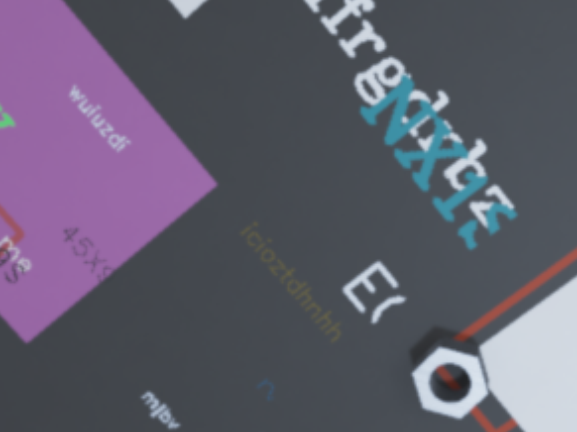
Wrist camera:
> Tell me the distance between the camera and the spot at (169, 173). [centimeters]
37.7cm
> Quick check: how far is the spot at (169, 173) from the nut at (443, 395), in centimeters?
13.6cm
> i need the depth for the nut at (443, 395)
[centimeters]
36.0cm
> Q: distance between the spot at (316, 46) and the spot at (441, 324), in centimeters?
11.5cm
> Is the spot at (427, 234) less than 10cm from the camera?
no
